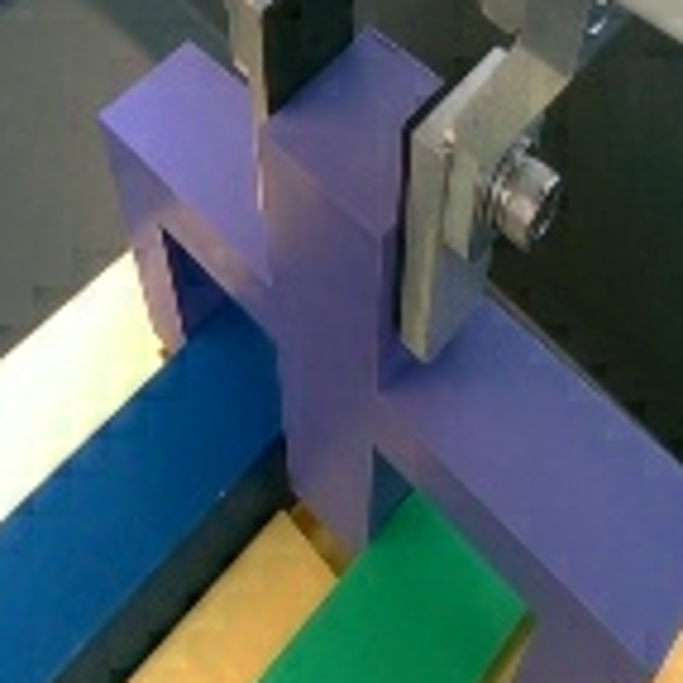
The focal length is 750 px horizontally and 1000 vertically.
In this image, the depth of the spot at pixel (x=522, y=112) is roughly 11 centimetres.
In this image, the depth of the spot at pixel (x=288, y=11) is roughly 13 centimetres.
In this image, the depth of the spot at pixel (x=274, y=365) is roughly 22 centimetres.
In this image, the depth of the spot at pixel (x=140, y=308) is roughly 26 centimetres.
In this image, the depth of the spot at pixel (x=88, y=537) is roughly 19 centimetres.
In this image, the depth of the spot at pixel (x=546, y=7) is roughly 11 centimetres.
